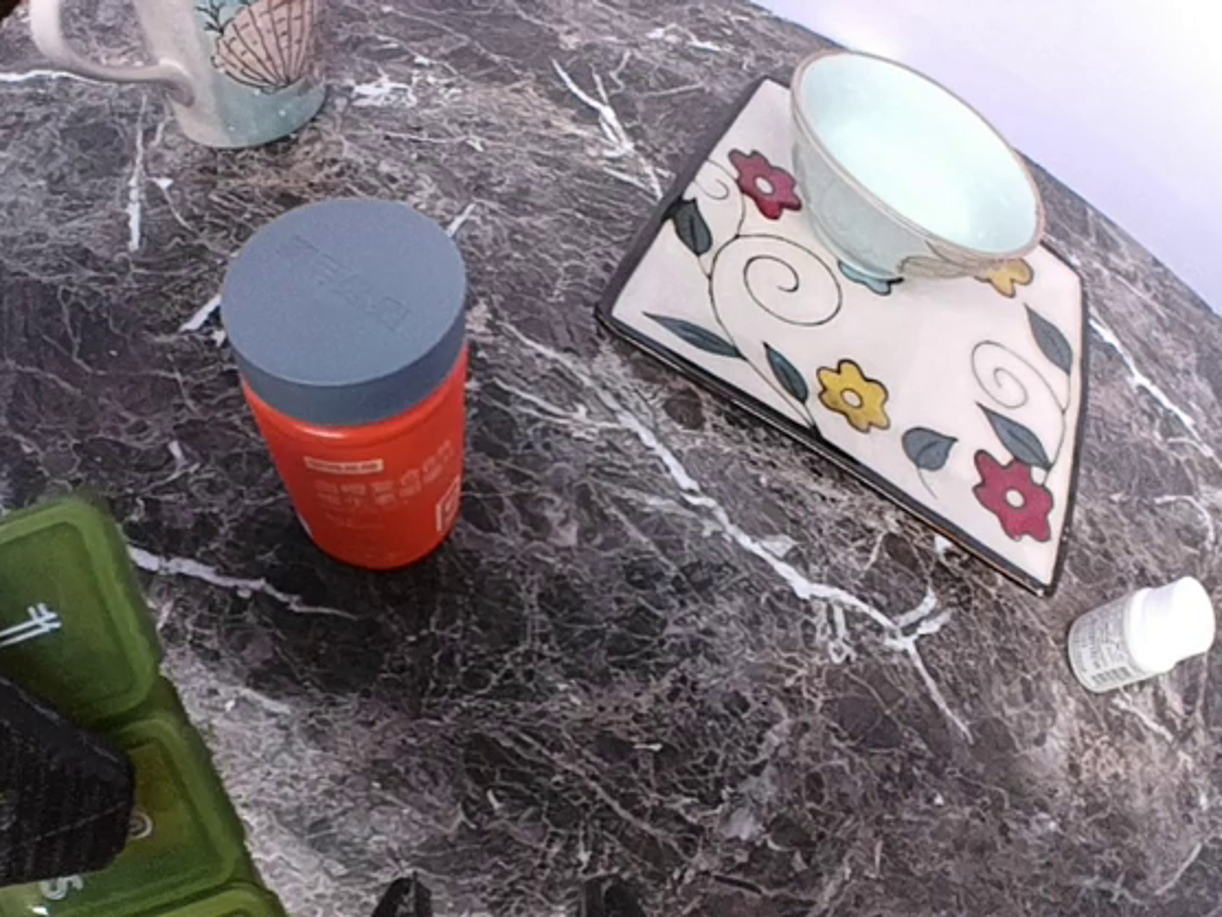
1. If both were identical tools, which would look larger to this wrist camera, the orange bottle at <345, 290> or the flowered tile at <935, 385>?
the orange bottle
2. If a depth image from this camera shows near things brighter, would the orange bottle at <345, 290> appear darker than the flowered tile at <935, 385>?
no
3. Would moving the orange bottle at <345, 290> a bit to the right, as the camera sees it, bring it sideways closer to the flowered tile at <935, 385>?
yes
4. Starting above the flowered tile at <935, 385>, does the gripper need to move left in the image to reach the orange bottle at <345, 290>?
yes
